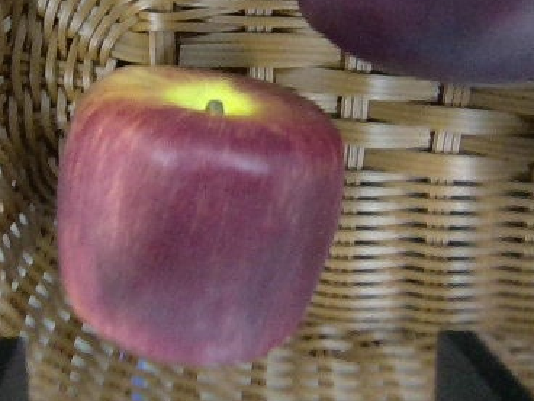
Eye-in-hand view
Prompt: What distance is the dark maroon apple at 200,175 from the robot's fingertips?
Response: ~4.4 cm

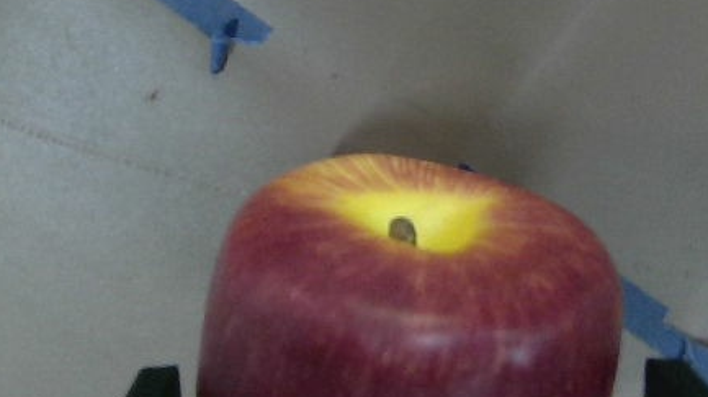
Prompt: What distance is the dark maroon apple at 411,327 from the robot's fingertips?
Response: ~6.1 cm

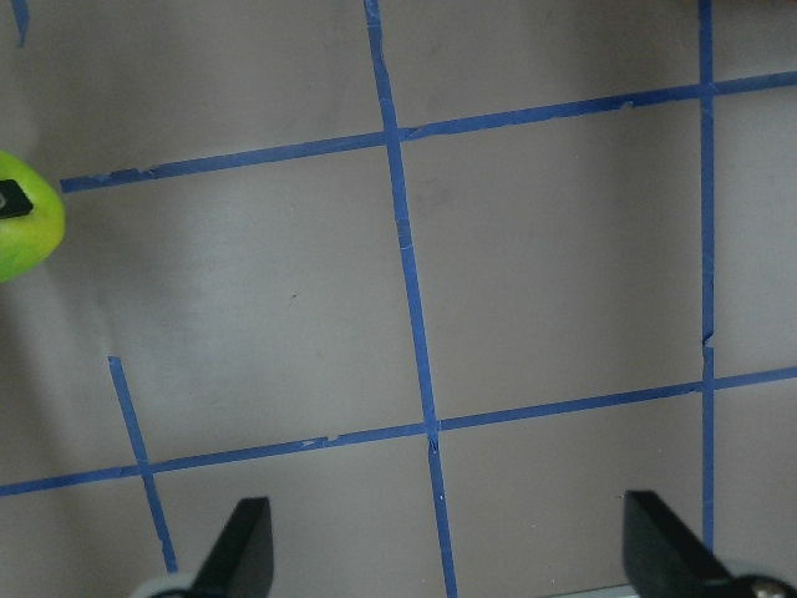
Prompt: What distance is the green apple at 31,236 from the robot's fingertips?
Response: ~33.6 cm

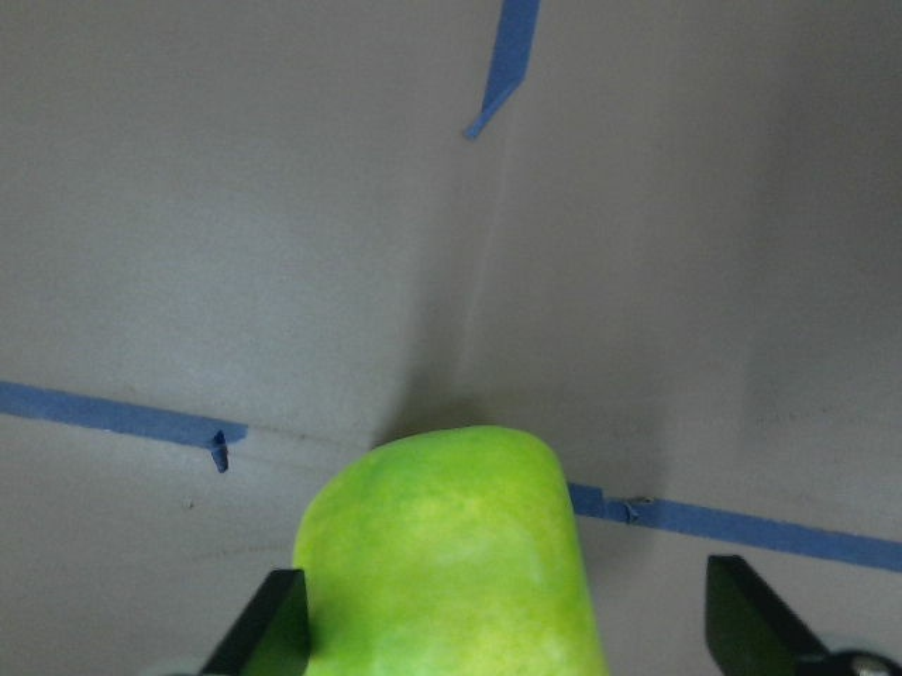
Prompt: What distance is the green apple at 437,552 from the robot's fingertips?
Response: ~2.3 cm

